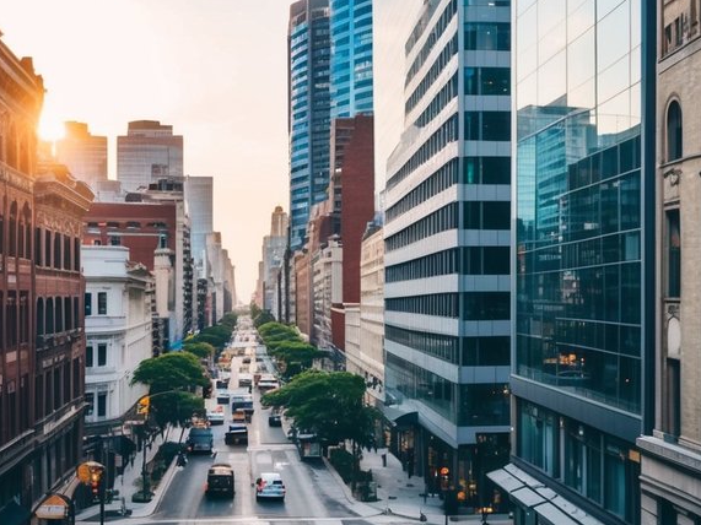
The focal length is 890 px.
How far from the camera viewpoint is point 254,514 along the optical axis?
51.0 m

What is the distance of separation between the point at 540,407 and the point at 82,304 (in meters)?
28.5

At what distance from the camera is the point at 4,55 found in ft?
114

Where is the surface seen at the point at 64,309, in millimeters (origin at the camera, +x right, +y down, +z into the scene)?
(-15913, 2629, 48137)

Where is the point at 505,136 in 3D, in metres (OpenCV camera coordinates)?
(8.97, -7.35, 53.85)

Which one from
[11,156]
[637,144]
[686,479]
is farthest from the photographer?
[11,156]

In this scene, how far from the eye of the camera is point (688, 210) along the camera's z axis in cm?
2678

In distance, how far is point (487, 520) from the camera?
49.6 m

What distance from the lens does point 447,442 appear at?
2141 inches

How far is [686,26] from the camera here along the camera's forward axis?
27.4 m

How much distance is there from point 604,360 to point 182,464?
44.2 metres

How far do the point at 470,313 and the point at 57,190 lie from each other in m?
24.6

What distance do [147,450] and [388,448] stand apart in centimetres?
2137

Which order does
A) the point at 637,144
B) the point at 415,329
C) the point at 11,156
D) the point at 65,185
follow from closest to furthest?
the point at 637,144
the point at 11,156
the point at 65,185
the point at 415,329

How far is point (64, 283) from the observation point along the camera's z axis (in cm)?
4774

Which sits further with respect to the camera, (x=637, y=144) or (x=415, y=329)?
(x=415, y=329)

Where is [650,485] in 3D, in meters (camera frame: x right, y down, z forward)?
(9.12, 6.87, 28.03)

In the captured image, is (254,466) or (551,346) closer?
(551,346)

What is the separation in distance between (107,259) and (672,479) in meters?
47.7

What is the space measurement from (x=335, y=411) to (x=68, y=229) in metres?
25.4

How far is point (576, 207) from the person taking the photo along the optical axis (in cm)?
3644

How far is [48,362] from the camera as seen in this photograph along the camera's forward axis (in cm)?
4339

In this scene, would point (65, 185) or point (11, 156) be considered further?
point (65, 185)
